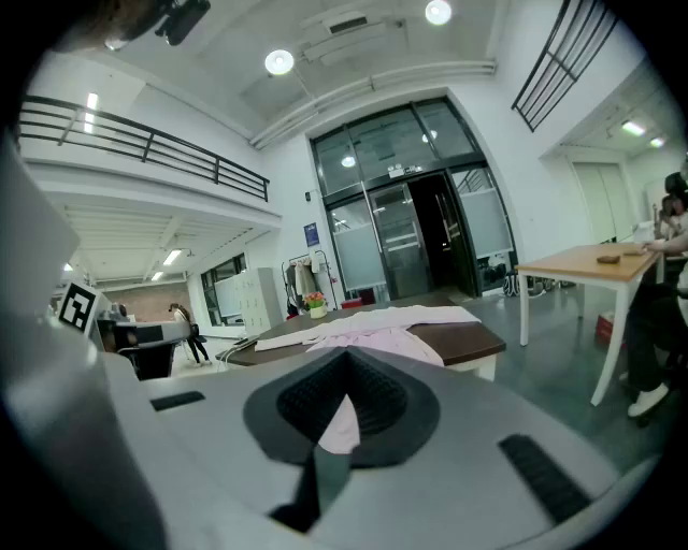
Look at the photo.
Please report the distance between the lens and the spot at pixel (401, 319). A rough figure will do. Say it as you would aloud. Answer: seventy centimetres
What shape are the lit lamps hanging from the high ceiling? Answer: Round
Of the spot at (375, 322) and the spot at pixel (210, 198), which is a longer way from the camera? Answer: the spot at pixel (210, 198)
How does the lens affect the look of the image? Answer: The wide-angle lens bends straight lines and leaves the corners dark.
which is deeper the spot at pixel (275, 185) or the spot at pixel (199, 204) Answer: the spot at pixel (275, 185)
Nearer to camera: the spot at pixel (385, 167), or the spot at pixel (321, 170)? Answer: the spot at pixel (385, 167)
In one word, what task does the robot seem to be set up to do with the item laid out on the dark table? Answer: Folding
